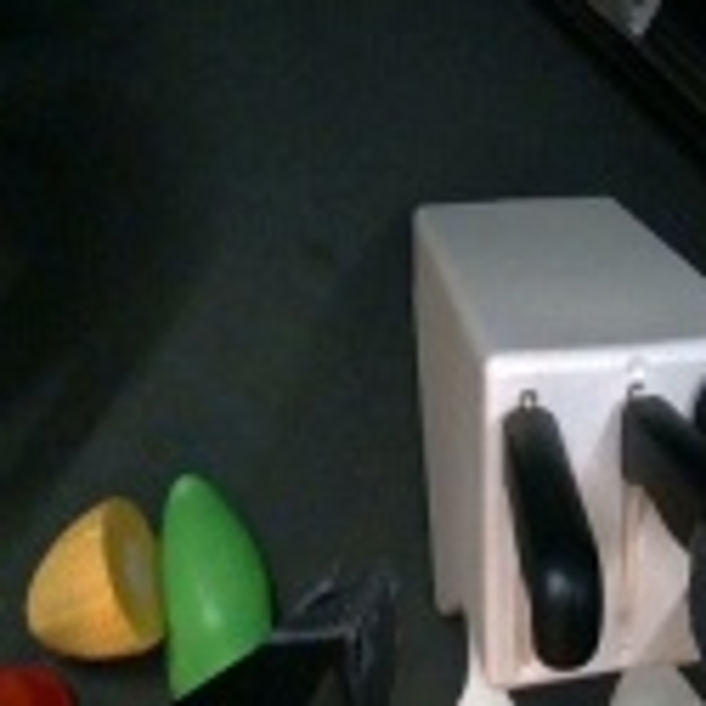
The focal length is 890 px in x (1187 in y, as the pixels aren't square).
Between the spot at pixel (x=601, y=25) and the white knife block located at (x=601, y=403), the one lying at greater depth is the spot at pixel (x=601, y=25).
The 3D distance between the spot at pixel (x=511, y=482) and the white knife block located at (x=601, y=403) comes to 0.032 m.
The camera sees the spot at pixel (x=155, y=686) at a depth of 0.315 m.
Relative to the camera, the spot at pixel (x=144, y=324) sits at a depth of 0.342 m.
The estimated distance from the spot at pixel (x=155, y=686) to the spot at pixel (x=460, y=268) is 0.155 m.
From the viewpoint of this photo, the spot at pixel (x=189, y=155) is 0.356 m away.
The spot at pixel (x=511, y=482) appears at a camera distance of 0.179 m.
